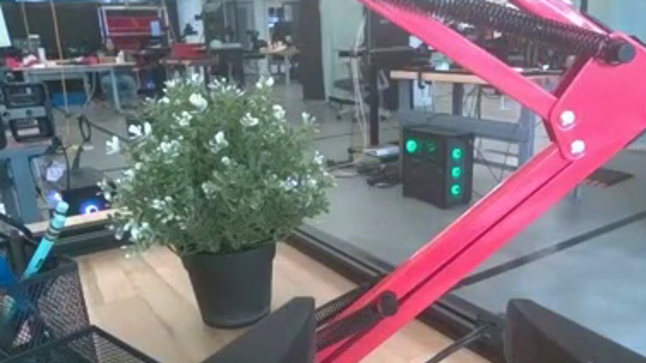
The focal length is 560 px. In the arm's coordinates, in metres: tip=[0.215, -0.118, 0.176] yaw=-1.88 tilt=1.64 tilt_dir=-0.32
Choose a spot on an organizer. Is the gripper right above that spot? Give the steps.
Organizer: at (26, 314)
Going straight down, the gripper lands: below the image
Offset right in the image ≈ -0.259 m
Offset up in the image ≈ 0.274 m
Image right, in the arm's axes = (cos(yaw), sin(yaw)) = (cos(-1.88), sin(-1.88)) = (-0.304, -0.953)
Image up, in the arm's axes = (-sin(yaw), cos(yaw)) = (0.953, -0.304)
Move = offset right · image right + offset up · image up = -0.259 · (-0.304, -0.953) + 0.274 · (0.953, -0.304) = (0.340, 0.164) m
New position = tip + move = (0.215, -0.118) + (0.340, 0.164) = (0.555, 0.046) m
Length of the move = √(0.340² + 0.164²) = 0.377 m
Lined up (within 0.02 m)? 0.377 ≥ 0.02, so no
